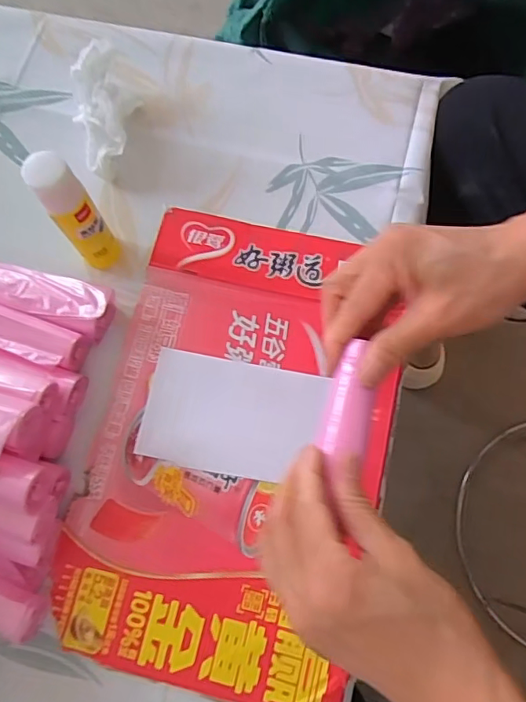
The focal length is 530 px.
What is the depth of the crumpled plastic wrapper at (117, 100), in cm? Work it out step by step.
Edges: (109, 43), (109, 182)
Actual span ≈ 11.2 cm
Apparent span = 182 - 43 = 139 px
Distance = focal length · actual span / apparent span = 530 · 11.2 / 139 = 42.7 cm
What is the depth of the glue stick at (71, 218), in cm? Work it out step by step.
Edges: (32, 153), (113, 266)
Actual span ≈ 9.5 cm
Apparent span = √((113 - 32)² + (266 - 153)²) = 139 px
Distance = focal length · actual span / apparent span = 530 · 9.5 / 139 = 36.2 cm
